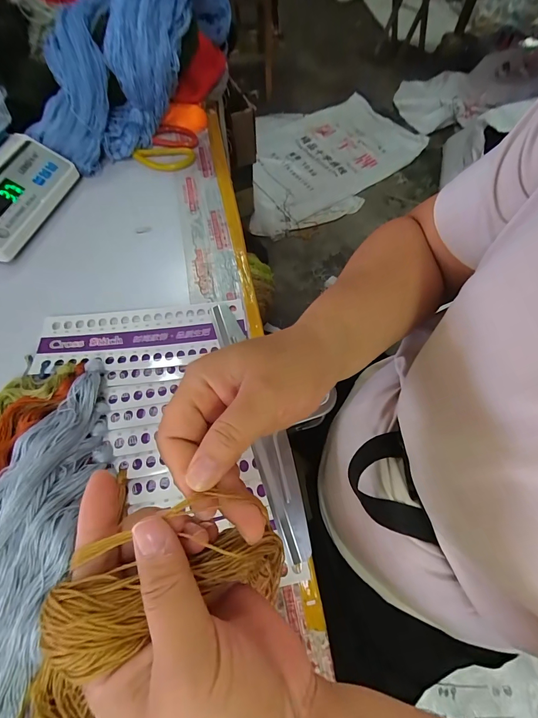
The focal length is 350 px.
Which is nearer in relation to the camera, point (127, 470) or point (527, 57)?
point (127, 470)

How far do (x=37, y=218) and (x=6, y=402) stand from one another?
10.72 inches

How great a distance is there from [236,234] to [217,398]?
0.378 m

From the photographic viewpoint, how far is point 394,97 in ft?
5.494

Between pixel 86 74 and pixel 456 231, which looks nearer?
pixel 456 231

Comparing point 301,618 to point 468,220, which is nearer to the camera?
point 468,220

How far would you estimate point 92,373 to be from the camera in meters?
0.376

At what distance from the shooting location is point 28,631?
264 mm

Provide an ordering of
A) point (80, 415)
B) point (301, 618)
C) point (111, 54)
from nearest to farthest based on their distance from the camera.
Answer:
point (301, 618) → point (80, 415) → point (111, 54)

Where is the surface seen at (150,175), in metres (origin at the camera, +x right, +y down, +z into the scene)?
(-0.194, -0.301, 0.564)

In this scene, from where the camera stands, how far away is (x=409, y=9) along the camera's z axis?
179.2 centimetres

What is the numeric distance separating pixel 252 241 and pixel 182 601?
122.7 cm

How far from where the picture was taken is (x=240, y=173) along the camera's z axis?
1125mm

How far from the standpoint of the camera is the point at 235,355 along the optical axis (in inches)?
7.52

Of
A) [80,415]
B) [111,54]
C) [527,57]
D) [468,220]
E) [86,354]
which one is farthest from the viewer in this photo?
[527,57]

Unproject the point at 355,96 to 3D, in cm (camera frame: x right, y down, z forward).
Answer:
(41.9, -128.0, 168.0)

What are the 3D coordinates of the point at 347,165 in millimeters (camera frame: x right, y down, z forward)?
(338, -835, 1486)

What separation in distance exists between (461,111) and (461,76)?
0.235 m

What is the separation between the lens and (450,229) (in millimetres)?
285

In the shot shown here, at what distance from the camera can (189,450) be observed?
0.582 feet

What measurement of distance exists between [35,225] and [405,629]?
2.296 ft

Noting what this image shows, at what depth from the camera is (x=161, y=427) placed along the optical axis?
0.179m

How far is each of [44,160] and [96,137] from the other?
0.269ft
